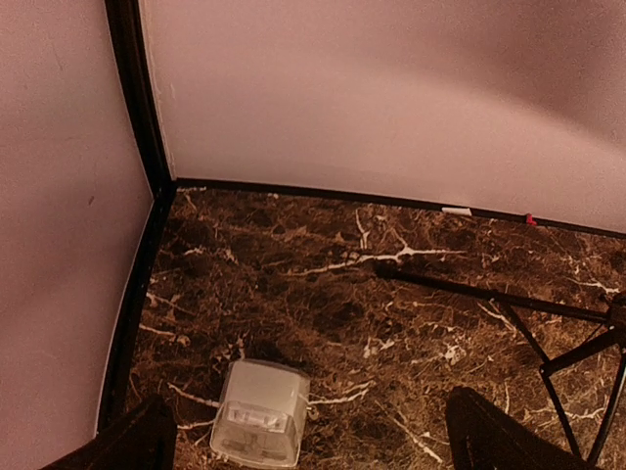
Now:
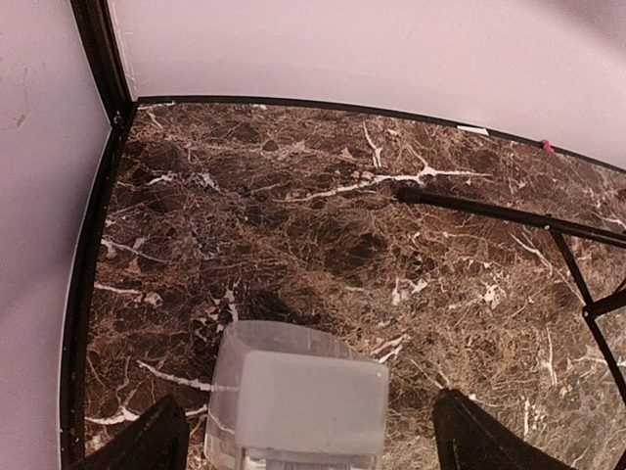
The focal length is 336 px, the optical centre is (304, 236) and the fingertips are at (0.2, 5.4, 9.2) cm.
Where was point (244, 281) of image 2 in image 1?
[251, 332]
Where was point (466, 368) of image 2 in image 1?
[422, 411]
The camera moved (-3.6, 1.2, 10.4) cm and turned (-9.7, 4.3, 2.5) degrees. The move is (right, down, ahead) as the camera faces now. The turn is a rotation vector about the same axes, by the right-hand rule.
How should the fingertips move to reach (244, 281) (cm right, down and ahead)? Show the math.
Same point in image 1: (251, 332)
Lens distortion: too large to triangulate
Depth by eye ~ 28.9 cm
Right of the camera = (x - centre x) * depth / focal length = (244 - 304) * 28.9 / 336 = -5.2 cm
Down from the camera = (y - centre y) * depth / focal length = (281 - 236) * 28.9 / 336 = 3.9 cm
From the fingertips = (right, down, depth) - fingertips = (-5.2, 3.9, 28.9) - (0.2, 5.4, 9.2) = (-5.4, -1.5, 19.7) cm
If I closed now, would that point be between the fingertips? no
